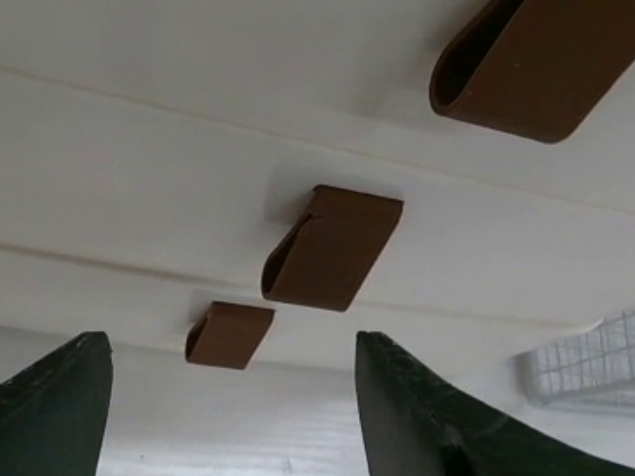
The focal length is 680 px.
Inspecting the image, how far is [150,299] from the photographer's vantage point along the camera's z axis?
20.4 cm

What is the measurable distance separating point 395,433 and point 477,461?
0.093ft

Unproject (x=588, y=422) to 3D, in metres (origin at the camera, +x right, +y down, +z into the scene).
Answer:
(0.129, 0.088, 0.333)

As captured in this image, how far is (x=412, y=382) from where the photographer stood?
0.109 metres

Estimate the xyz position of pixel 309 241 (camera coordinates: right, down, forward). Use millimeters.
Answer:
(-2, 1, 151)

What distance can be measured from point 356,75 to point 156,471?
7.19 inches

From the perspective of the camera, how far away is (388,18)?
99mm

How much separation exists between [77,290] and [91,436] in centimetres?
8.0

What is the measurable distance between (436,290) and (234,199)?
7.8 cm

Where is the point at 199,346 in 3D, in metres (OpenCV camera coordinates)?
(-0.038, 0.035, 0.218)

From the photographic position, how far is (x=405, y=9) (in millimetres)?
98

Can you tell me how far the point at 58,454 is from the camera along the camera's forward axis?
0.106 meters

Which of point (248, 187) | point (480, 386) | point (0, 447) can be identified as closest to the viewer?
point (0, 447)

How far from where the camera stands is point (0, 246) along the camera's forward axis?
0.557 feet

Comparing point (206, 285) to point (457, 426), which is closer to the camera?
point (457, 426)

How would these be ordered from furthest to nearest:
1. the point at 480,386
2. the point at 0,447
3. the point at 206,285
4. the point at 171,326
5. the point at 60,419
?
the point at 480,386 → the point at 171,326 → the point at 206,285 → the point at 60,419 → the point at 0,447

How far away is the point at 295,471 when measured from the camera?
26.3cm

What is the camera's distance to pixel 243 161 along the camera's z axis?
0.438ft

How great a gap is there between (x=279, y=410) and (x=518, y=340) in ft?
0.311

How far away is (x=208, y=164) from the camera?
13.5cm

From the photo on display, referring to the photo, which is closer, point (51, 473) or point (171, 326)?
point (51, 473)

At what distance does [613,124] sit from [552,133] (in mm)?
26

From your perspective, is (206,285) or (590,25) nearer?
(590,25)
